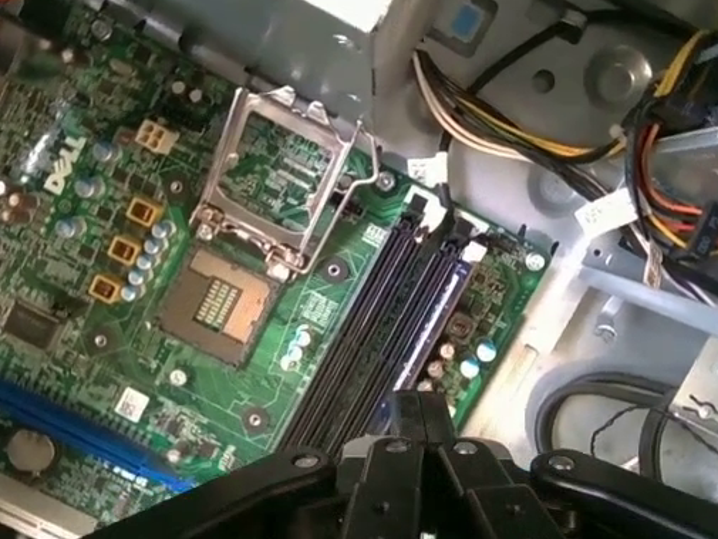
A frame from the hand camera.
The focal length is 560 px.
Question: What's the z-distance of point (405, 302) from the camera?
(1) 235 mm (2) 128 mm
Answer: (1) 235 mm

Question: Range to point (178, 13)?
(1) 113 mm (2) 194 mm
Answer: (2) 194 mm

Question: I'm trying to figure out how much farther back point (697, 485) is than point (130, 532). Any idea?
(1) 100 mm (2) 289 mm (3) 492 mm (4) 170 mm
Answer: (4) 170 mm

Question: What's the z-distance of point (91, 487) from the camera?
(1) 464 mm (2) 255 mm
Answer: (2) 255 mm

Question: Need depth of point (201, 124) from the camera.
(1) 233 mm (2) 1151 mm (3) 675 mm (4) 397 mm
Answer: (1) 233 mm

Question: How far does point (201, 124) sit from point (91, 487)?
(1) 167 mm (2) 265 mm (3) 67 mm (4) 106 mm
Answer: (1) 167 mm

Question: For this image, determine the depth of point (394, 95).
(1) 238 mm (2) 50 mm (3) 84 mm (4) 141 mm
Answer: (1) 238 mm

